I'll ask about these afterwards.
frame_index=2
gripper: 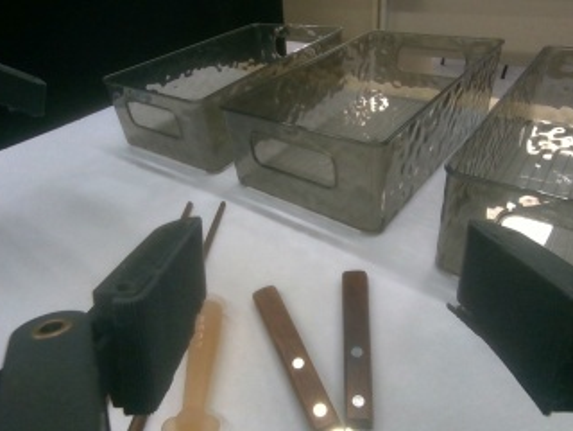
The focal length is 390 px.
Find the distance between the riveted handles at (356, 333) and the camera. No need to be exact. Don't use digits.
twenty-two centimetres

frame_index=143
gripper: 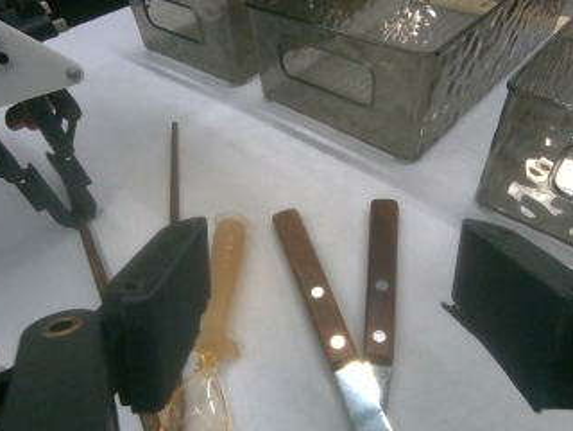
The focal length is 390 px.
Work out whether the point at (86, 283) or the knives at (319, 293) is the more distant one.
the point at (86, 283)

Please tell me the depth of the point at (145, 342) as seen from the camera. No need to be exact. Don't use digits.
seven centimetres

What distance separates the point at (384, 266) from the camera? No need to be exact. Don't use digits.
twenty centimetres

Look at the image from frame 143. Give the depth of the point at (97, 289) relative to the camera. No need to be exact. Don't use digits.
twenty-two centimetres

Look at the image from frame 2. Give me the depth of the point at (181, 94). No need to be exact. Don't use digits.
fifty-one centimetres

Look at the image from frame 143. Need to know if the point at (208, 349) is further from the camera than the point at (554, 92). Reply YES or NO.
NO

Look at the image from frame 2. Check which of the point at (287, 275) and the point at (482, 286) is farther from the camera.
the point at (287, 275)

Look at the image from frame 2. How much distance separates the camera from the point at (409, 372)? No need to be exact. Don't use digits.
twenty centimetres

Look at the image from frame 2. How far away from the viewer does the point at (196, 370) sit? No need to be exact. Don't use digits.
twenty-two centimetres

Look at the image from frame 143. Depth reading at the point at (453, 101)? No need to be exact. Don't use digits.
twenty-six centimetres

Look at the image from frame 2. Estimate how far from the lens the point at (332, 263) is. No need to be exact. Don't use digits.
twenty-eight centimetres

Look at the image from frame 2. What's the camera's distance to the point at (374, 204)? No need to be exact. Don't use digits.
twenty-seven centimetres

